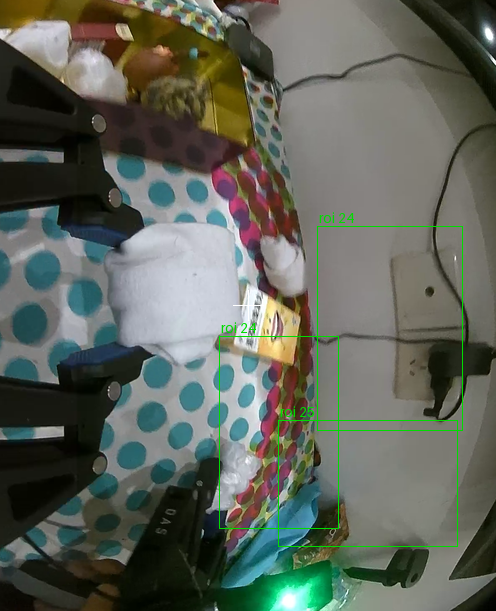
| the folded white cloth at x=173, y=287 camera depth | 9 centimetres |
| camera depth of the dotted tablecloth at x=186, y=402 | 19 centimetres |
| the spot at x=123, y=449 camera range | 14 centimetres |
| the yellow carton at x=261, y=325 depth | 21 centimetres |
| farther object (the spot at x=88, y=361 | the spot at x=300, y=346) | The spot at x=300, y=346 |
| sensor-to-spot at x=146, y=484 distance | 15 centimetres |
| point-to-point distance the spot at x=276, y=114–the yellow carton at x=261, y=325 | 32 centimetres |
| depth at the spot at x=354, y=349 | 30 centimetres |
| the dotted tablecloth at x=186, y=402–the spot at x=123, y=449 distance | 6 centimetres |
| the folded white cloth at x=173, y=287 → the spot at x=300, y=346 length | 24 centimetres |
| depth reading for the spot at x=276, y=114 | 31 centimetres |
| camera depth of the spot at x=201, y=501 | 13 centimetres |
